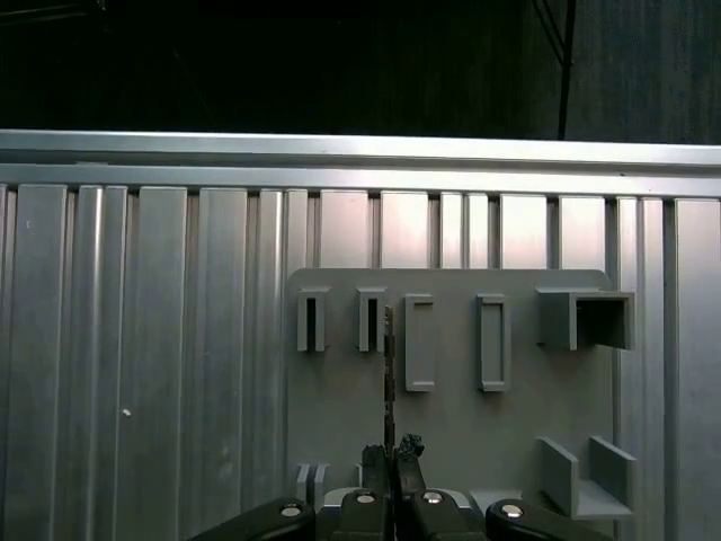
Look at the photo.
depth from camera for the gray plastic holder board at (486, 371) 27.6 centimeters.
